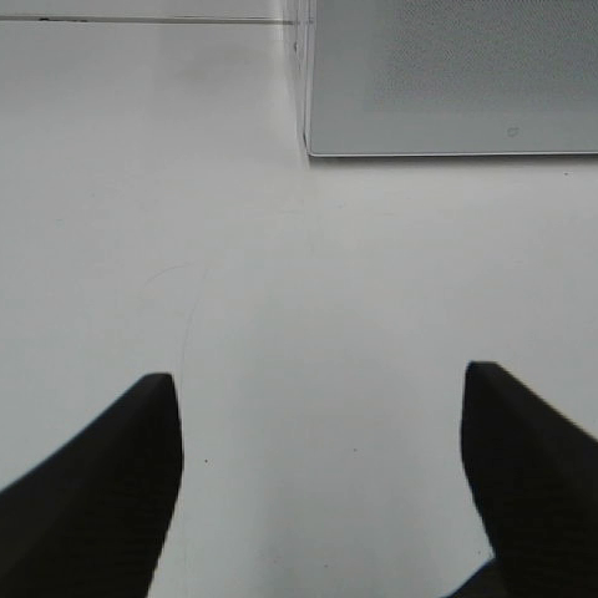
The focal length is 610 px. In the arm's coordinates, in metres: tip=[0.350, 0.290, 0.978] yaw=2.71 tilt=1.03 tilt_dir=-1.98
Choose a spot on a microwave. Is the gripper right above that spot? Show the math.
Microwave: at (400, 77)
Spot straight below the gripper: below the picture
Offset right in the picture ~ 0.059 m
Offset up in the picture ~ 0.351 m
Picture right, in the arm's axes = (cos(yaw), sin(yaw)) = (cos(2.71), sin(2.71)) = (-0.908, 0.418)
Picture up, in the arm's axes = (-sin(yaw), cos(yaw)) = (-0.418, -0.908)
Move = offset right * picture right + offset up * picture up = 0.059 * (-0.908, 0.418) + 0.351 * (-0.418, -0.908) = (-0.200, -0.294) m
Goal = tip + move = (0.350, 0.290) + (-0.200, -0.294) = (0.150, -0.004) m
Distance to move = sqrt((-0.200)**2 + (-0.294)**2) = 0.356 m
Lined up (within 0.02 m)? 0.356 >= 0.02, so no
